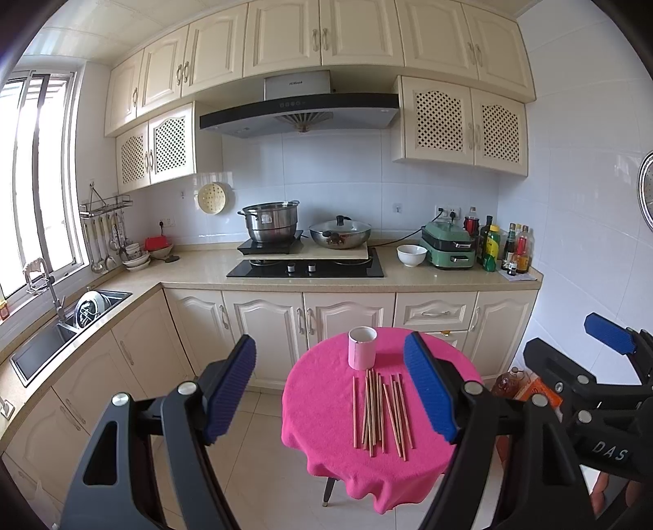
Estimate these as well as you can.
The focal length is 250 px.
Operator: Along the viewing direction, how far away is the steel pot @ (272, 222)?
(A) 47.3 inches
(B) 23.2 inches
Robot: (A) 47.3 inches
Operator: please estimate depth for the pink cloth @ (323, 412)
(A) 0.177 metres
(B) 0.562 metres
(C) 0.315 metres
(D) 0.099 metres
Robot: (B) 0.562 metres
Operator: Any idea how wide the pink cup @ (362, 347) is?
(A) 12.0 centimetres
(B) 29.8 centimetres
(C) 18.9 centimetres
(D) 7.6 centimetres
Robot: (D) 7.6 centimetres
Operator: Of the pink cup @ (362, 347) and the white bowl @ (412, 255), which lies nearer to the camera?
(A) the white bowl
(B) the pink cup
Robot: (B) the pink cup
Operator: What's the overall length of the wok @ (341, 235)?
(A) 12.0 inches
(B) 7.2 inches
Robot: (A) 12.0 inches
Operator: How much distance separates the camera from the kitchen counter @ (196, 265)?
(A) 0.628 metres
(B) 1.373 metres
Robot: (B) 1.373 metres
